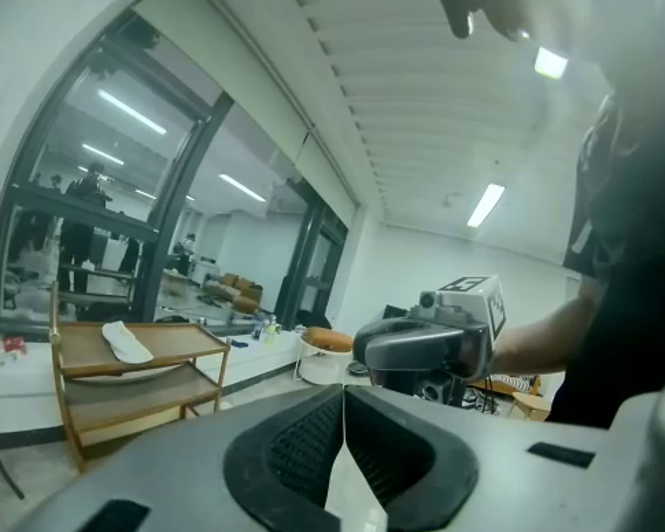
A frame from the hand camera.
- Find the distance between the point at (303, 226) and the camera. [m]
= 2.72
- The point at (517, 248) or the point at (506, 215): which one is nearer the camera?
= point at (506, 215)
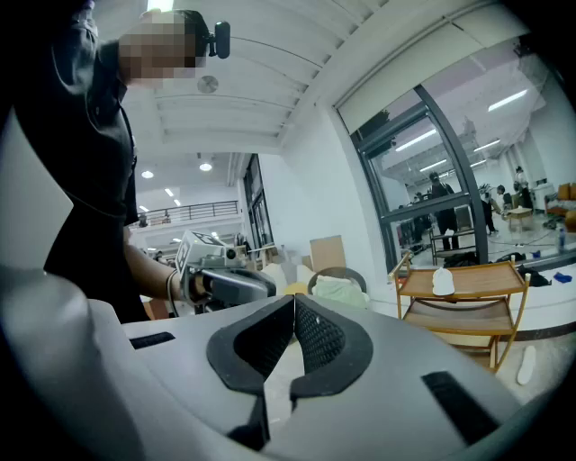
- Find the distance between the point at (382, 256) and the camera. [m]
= 1.25
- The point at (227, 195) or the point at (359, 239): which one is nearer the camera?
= point at (359, 239)
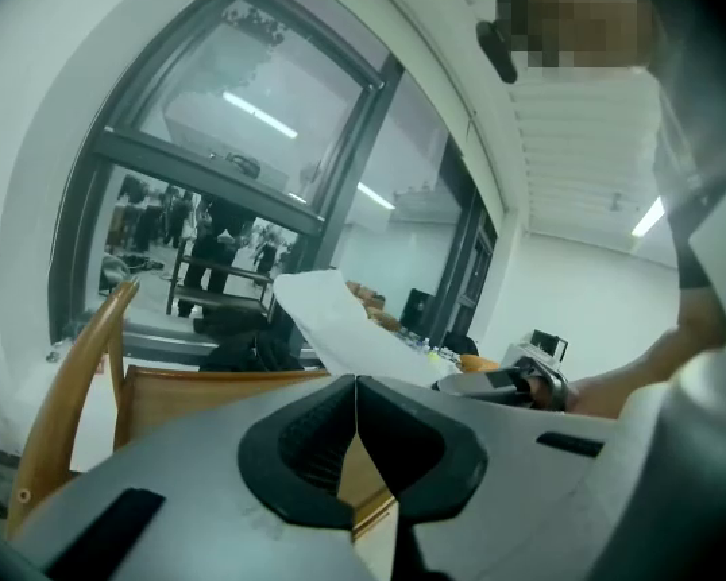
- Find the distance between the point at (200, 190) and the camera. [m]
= 0.49
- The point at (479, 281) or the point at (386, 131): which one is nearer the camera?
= point at (386, 131)
